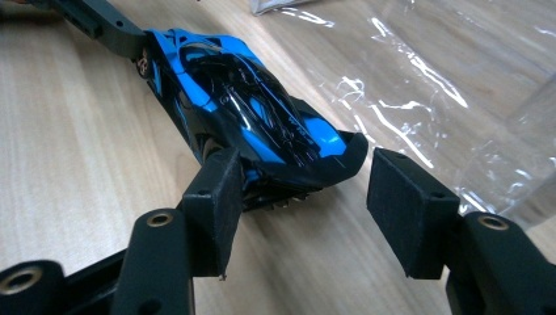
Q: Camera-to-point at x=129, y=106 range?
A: ~0.181 meters
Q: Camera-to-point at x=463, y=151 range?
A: ~0.179 meters
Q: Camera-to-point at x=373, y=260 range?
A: ~0.135 meters
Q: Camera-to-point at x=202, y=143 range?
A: ~0.118 meters
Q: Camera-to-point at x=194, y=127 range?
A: ~0.120 meters
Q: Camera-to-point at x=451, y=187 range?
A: ~0.163 meters
